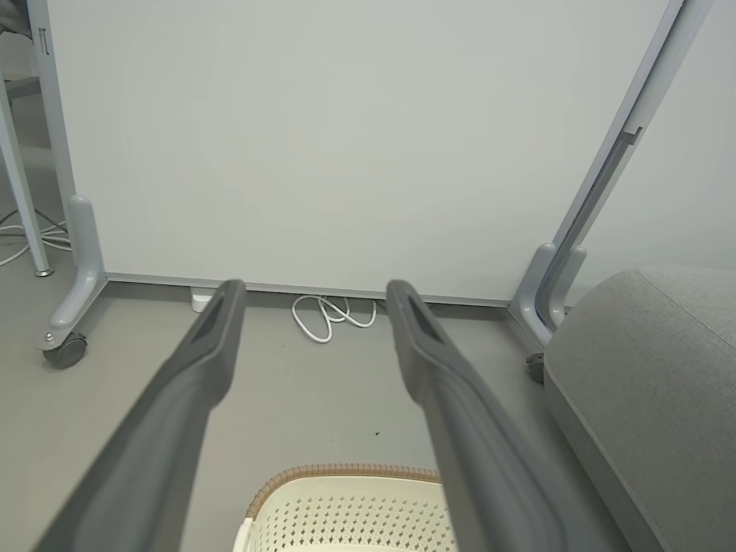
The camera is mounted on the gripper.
point (296, 333) depth from viewpoint	78.9 cm
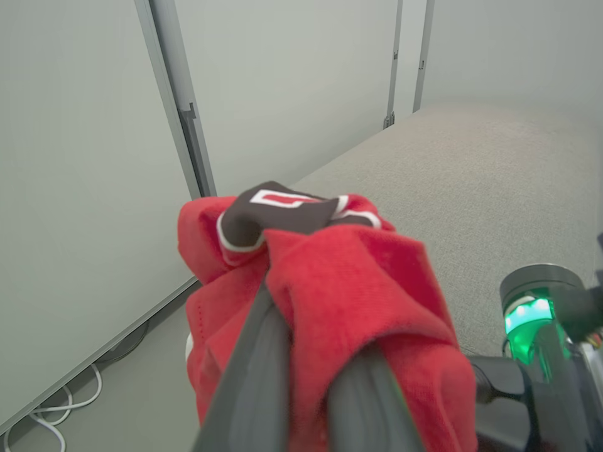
point (220, 116) depth from viewpoint	72.4 cm
